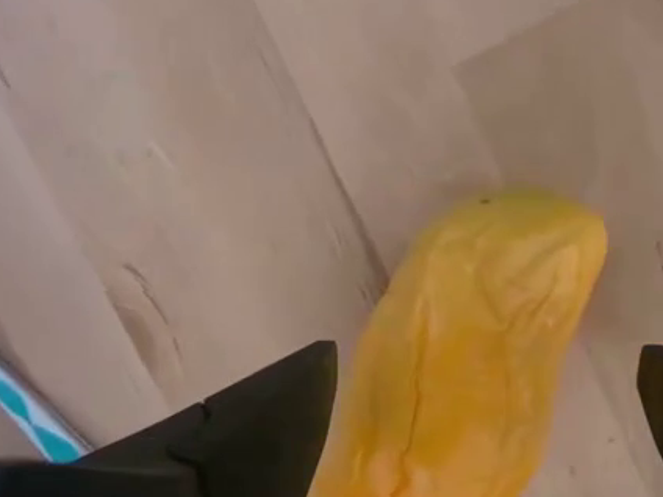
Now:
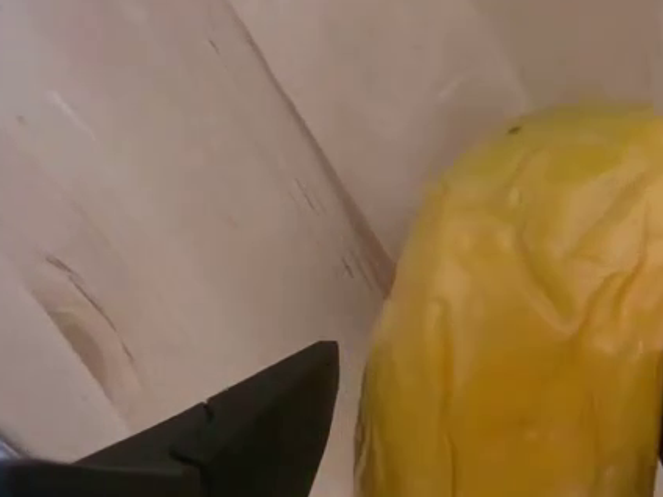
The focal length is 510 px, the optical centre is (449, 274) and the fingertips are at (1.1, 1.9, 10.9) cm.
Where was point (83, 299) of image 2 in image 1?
[146, 298]
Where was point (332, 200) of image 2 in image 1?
[353, 236]
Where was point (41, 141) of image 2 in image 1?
[137, 177]
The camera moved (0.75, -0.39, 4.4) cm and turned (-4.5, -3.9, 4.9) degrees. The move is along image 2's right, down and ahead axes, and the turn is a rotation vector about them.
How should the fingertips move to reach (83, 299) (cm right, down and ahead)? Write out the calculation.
Same point in image 1: (146, 298)
Lens distortion: small
With the camera's turn undone = (146, 298) rotated by (4.5, 3.9, -4.9) degrees = (193, 281)
Shift in x = 193 − 83 = 110 px
Pixels from centre = 193 − 449 = -256 px
Depth = (focal length × move right − pixels from centre × move ahead) / shift = (510 × 0.75 − (-256) × 4.4) / 110 = (382.5 − (-1126.4)) / 110 = 1508.9 / 110 = 13.7 cm
Right of the camera = (x − centre x) × depth / focal length = (83 − 449) × 13.7 / 510 = -9.8 cm
Down from the camera = (y − centre y) × depth / focal length = (299 − 274) × 13.7 / 510 = 0.7 cm
From the fingertips = (right, down, depth) − fingertips = (-9.8, 0.7, 13.7) − (1.1, 1.9, 10.9) = (-10.9, -1.2, 2.8) cm
Is that point where the fingertips would close? no
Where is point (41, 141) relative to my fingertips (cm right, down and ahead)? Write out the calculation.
Same point in image 1: (137, 177)
Lens distortion: small
With the camera's turn undone = (137, 177) rotated by (4.5, 3.9, -4.9) degrees = (170, 165)
Shift in x = 170 − 41 = 129 px
Pixels from centre = 170 − 449 = -279 px
Depth = (focal length × move right − pixels from centre × move ahead) / shift = (510 × 0.75 − (-279) × 4.4) / 129 = (382.5 − (-1227.6)) / 129 = 1610.1 / 129 = 12.5 cm
Right of the camera = (x − centre x) × depth / focal length = (41 − 449) × 12.5 / 510 = -10.0 cm
Down from the camera = (y − centre y) × depth / focal length = (141 − 274) × 12.5 / 510 = -3.3 cm
From the fingertips = (right, down, depth) − fingertips = (-10.0, -3.3, 12.5) − (1.1, 1.9, 10.9) = (-11.1, -5.2, 1.6) cm
Is that point where the fingertips would close? no
